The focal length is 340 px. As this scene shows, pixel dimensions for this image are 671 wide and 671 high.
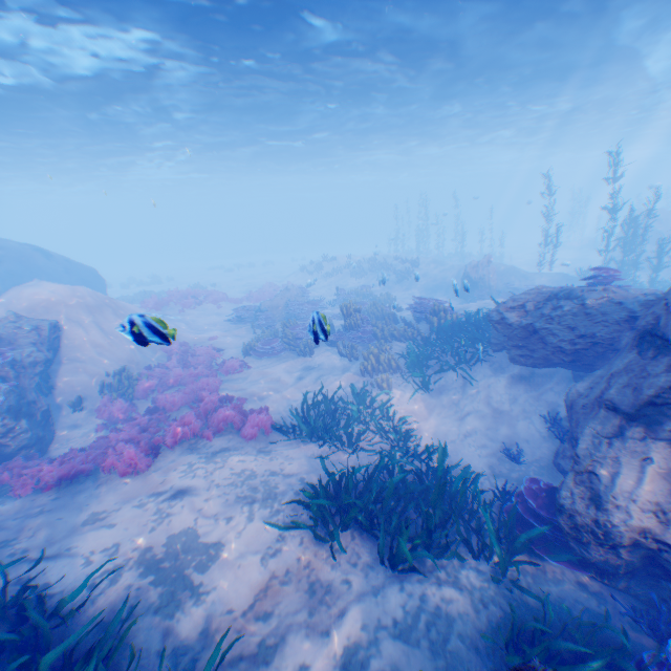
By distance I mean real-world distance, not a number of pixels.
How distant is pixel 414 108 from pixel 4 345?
26548 mm

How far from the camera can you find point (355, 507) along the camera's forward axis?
590cm

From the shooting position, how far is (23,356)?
1042 centimetres

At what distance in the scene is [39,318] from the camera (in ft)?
40.6

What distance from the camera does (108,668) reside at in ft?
13.6

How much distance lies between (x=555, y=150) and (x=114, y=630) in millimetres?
62807

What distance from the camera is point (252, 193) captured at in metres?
77.8

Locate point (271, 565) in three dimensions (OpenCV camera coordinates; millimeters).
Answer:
(-1074, 3832, 5586)

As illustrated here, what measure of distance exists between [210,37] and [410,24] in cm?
784

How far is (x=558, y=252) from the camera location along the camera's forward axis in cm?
4094

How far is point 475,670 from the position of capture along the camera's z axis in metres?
4.36

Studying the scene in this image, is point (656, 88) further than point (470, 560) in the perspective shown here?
Yes

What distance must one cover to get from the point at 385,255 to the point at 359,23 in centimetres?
1965

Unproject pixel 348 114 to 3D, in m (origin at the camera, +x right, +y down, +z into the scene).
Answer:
(0.94, -15.85, 24.09)

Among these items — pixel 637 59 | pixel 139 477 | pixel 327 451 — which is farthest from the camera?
pixel 637 59

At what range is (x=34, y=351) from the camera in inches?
422

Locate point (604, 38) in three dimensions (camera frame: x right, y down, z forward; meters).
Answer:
(12.42, -13.73, 15.50)

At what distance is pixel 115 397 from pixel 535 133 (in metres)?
43.9

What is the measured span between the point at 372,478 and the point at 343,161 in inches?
1770

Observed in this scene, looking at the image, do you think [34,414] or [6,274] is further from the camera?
[6,274]

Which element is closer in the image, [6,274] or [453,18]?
[453,18]

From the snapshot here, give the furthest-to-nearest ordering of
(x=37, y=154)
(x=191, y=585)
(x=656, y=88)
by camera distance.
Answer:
(x=37, y=154), (x=656, y=88), (x=191, y=585)

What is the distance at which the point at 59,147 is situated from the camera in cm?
2689
